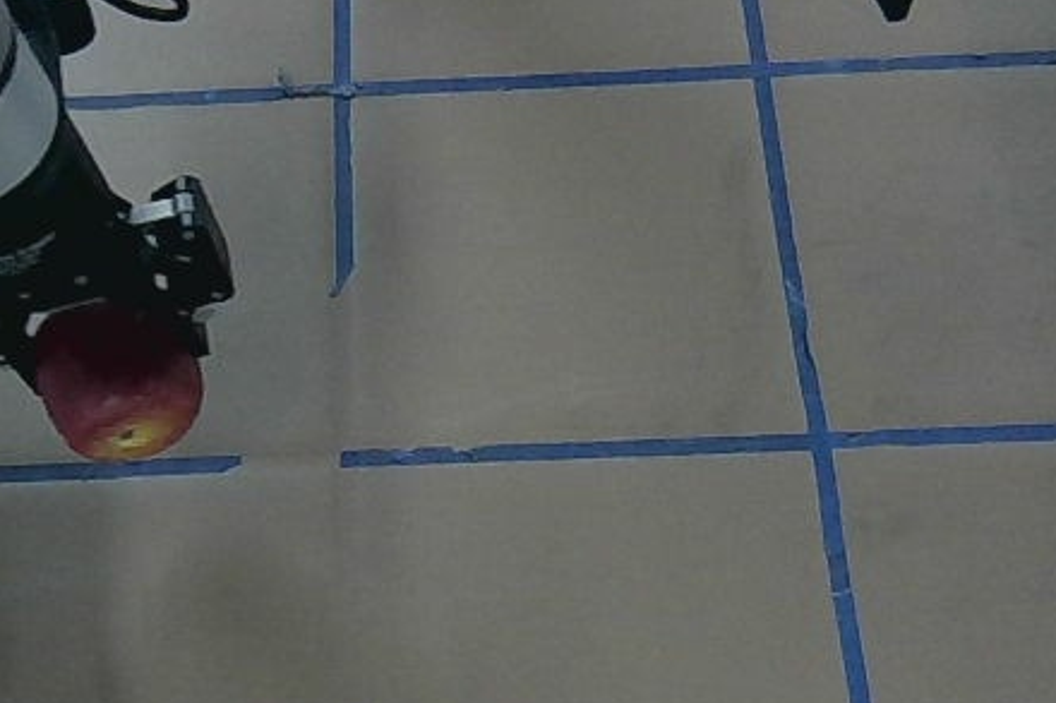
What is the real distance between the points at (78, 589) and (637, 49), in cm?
45.8
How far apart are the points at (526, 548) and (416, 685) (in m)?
0.094
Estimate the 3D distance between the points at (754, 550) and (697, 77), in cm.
29.8
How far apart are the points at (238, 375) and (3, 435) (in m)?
0.131
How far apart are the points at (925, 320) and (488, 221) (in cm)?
24.3
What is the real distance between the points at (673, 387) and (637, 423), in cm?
3.0
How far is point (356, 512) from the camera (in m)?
0.871
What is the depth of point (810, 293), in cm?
90.8
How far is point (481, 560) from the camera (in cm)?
85.9
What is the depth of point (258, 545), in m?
0.868
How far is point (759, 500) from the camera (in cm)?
86.3
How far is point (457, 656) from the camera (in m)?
0.835
